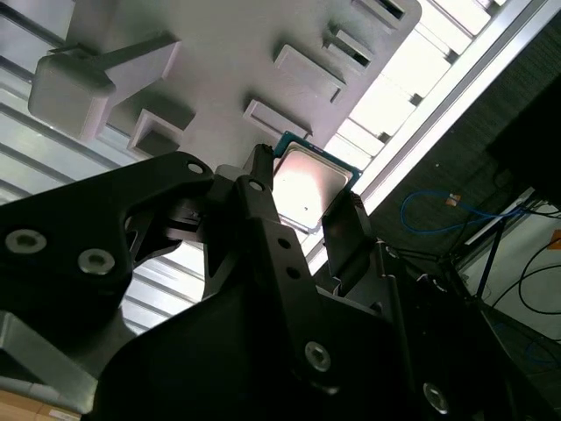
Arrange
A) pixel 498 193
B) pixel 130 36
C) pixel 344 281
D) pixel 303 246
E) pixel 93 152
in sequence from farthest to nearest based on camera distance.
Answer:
pixel 498 193
pixel 303 246
pixel 93 152
pixel 130 36
pixel 344 281

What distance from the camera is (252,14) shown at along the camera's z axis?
0.251 m

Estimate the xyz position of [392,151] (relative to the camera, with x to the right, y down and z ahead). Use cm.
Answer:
(10.2, -5.2, 31.2)

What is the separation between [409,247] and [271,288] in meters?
1.466

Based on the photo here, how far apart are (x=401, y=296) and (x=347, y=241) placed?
0.045m

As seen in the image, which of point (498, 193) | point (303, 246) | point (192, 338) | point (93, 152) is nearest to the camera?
point (192, 338)

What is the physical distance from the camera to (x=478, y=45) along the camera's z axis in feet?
0.871

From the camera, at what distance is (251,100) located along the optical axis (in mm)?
284

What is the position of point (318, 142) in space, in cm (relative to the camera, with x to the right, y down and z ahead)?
(3.4, -5.7, 30.2)

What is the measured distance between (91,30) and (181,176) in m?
0.230

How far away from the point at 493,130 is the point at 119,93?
127.9cm

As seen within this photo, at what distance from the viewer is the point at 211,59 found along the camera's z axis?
0.879ft

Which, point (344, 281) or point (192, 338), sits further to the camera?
point (344, 281)

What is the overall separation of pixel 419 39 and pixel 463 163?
1111mm

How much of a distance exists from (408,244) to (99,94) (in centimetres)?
142.6

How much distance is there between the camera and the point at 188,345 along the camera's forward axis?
6.3cm

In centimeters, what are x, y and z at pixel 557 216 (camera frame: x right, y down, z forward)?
(92.4, 2.6, 113.9)

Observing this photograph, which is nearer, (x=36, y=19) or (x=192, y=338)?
(x=192, y=338)

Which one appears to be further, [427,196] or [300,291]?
[427,196]

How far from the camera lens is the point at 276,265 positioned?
0.079 meters

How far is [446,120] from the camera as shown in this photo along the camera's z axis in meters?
0.296

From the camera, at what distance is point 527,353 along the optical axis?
1.685m

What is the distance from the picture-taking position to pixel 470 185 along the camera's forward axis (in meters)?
1.275
